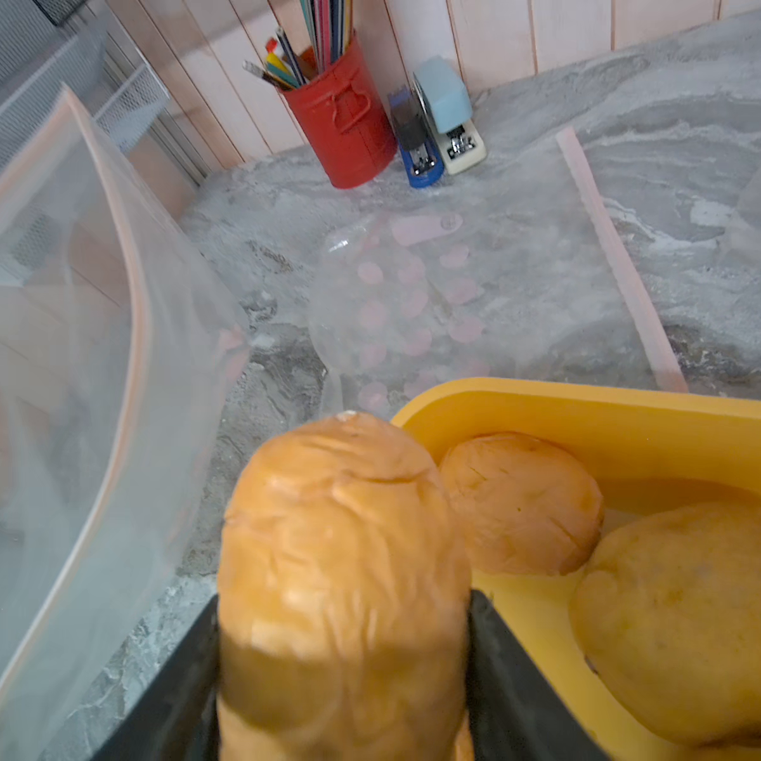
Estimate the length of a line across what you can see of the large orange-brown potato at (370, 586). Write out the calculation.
Physical size ≈ 4.8 cm
Edge pixels: (218, 586), (469, 587)
Apparent size = √((469 - 218)² + (587 - 586)²) = 251 px
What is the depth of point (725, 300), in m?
0.252
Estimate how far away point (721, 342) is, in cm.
24.3
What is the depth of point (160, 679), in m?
0.070
